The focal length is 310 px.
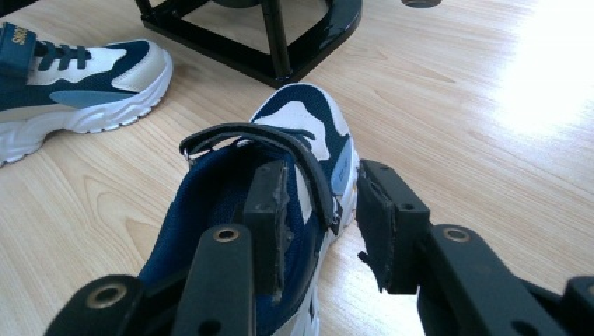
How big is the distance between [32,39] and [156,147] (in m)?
0.132

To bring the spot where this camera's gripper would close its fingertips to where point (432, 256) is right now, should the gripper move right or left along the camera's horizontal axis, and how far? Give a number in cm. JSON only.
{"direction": "right", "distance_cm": 2.1}

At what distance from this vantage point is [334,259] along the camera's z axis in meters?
0.205

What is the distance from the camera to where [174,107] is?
0.314 metres

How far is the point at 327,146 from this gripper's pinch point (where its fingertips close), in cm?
8.5

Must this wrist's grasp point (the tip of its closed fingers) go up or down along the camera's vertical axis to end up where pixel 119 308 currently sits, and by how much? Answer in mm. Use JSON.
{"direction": "down", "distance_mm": 18}

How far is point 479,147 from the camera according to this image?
243 mm

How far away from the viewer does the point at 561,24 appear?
0.320 m

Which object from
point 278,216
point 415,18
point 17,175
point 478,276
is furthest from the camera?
point 415,18

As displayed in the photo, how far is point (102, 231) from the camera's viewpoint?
237mm

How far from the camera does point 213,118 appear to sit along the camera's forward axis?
0.978 ft

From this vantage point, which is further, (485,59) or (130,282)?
(485,59)

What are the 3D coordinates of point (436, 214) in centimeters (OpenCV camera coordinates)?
(9.9, 3.4, 21.4)

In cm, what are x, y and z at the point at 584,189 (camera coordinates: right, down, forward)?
(20.3, 1.6, 21.3)

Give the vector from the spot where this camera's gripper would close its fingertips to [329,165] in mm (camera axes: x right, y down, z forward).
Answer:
(12, -8, 73)

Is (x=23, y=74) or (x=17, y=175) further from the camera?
(x=17, y=175)

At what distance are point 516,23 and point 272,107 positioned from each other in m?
0.303

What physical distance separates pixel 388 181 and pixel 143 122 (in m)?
0.288

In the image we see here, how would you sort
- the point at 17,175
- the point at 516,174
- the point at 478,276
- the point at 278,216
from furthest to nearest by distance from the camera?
the point at 17,175 → the point at 516,174 → the point at 278,216 → the point at 478,276

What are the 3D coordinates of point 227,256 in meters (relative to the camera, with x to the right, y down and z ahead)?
(-0.014, 0.018, 0.063)

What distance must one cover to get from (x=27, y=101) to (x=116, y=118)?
2.68 inches

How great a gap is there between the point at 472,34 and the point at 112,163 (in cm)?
39.1

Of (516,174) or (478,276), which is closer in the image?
(478,276)

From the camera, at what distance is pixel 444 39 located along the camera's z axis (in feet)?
1.078

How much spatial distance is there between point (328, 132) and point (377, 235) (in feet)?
0.416

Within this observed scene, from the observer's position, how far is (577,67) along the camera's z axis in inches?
11.11

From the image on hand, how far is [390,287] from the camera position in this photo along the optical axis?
78 mm
